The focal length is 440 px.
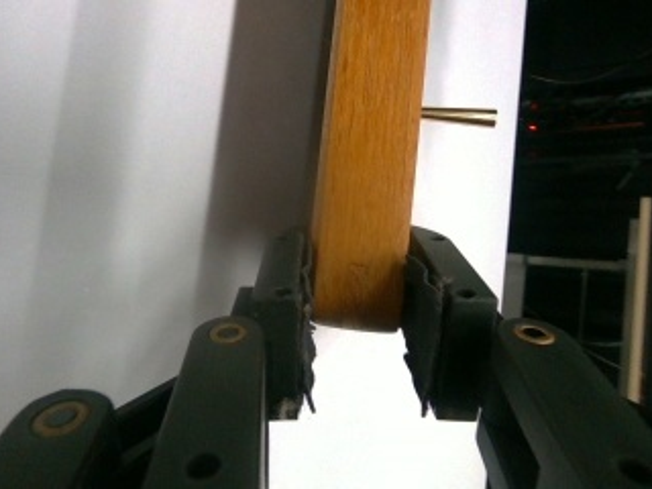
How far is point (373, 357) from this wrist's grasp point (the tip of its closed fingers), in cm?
14.6

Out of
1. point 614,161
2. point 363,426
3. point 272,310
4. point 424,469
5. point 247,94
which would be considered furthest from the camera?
point 614,161

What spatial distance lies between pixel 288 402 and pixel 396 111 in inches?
2.72

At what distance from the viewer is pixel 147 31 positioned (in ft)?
0.406

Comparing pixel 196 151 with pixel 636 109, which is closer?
pixel 196 151

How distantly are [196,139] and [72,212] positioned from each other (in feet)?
0.150

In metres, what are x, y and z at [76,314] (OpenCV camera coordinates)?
(-0.065, 0.018, 0.113)

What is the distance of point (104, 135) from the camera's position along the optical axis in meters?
0.116

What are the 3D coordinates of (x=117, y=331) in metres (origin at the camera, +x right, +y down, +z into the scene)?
(-0.059, 0.024, 0.122)

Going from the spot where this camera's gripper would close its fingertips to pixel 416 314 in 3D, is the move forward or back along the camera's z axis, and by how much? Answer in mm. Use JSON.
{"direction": "back", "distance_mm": 21}

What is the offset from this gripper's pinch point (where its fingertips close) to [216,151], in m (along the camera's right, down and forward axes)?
(-0.042, -0.038, 0.035)

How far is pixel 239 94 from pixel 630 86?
2.054 m

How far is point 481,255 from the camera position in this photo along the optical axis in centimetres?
40.1

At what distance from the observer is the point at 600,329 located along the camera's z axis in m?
1.750

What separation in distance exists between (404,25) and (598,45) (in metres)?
2.114

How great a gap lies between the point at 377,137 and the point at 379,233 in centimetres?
2.2

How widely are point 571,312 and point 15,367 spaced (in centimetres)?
202.0

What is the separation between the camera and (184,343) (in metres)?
0.141

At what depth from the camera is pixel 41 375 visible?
0.107 m

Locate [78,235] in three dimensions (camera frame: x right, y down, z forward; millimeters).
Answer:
(-64, -2, 112)

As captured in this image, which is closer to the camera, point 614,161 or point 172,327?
point 172,327

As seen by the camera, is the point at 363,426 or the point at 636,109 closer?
the point at 363,426

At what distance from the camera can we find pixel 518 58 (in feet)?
1.520

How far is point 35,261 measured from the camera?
10.4 centimetres

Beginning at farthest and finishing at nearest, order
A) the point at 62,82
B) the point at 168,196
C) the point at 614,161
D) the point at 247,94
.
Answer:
the point at 614,161 > the point at 247,94 > the point at 168,196 > the point at 62,82

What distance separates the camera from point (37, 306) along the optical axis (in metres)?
0.105

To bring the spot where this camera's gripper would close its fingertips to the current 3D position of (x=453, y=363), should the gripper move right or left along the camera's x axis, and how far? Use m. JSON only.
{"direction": "right", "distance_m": 0.018}
